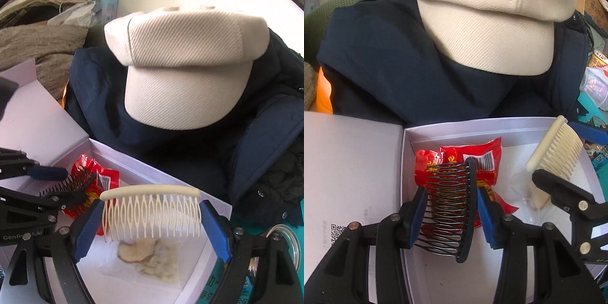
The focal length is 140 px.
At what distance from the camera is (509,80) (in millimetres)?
119

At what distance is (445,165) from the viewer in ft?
0.446

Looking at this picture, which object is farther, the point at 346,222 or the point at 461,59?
the point at 461,59

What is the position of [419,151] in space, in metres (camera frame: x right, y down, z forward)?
(-0.038, 0.000, 0.147)

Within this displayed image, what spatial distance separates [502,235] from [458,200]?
0.194ft

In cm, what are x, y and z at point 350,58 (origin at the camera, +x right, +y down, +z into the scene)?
(-9.1, -8.2, 8.0)

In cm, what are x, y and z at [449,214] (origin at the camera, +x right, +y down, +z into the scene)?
(-0.6, 5.5, 11.9)

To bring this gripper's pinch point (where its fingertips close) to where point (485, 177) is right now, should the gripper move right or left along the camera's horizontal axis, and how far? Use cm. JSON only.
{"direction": "right", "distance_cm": 3.2}

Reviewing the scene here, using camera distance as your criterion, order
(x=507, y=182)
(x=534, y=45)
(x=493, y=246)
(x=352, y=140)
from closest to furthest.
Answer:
1. (x=493, y=246)
2. (x=534, y=45)
3. (x=352, y=140)
4. (x=507, y=182)

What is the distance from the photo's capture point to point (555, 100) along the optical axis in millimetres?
172

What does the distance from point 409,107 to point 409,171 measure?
6.4 centimetres

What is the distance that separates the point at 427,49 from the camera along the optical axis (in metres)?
0.096

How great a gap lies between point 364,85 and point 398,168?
0.087 meters

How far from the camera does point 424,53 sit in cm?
9.5

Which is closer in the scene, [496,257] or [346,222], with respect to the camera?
[346,222]

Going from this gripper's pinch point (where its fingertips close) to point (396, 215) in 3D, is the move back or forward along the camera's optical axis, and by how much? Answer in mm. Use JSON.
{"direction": "back", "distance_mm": 56}

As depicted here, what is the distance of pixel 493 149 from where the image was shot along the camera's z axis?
13.2 cm

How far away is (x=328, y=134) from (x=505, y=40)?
17.8cm

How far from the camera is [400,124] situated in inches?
5.81

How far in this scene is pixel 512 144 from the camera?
19.4 centimetres

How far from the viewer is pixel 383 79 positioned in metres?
0.104

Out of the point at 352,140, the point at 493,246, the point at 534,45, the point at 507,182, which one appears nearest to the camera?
the point at 493,246

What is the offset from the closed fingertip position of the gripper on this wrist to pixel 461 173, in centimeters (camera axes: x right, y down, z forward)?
(0.9, -1.5, 0.2)

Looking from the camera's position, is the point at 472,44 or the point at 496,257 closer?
the point at 472,44

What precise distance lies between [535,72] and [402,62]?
0.121 meters

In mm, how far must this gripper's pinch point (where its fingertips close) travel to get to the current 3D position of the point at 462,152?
36
